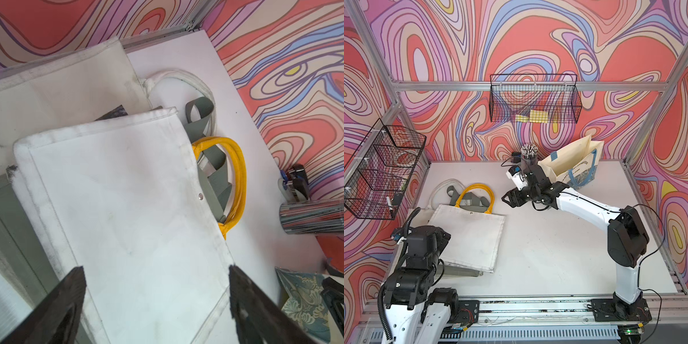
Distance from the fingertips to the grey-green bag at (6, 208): 20 cm.
